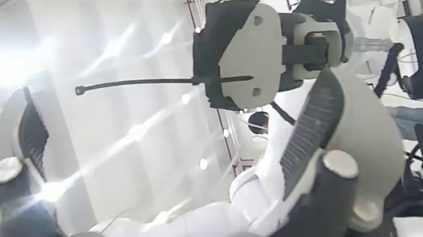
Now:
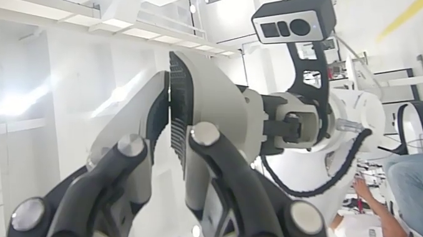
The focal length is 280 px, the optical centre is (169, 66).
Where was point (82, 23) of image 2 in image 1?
out of view
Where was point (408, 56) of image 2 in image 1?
out of view
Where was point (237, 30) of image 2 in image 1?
out of view
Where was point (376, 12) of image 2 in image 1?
out of view
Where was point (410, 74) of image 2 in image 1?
out of view
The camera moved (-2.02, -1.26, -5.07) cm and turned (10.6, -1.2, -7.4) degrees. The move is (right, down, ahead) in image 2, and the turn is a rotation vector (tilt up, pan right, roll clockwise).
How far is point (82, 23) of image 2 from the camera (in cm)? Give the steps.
Same point in image 1: out of view, so can't triangulate
Depth ~ 602.6 cm
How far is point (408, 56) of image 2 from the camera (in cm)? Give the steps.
Same point in image 1: out of view, so can't triangulate
Depth ~ 301.2 cm
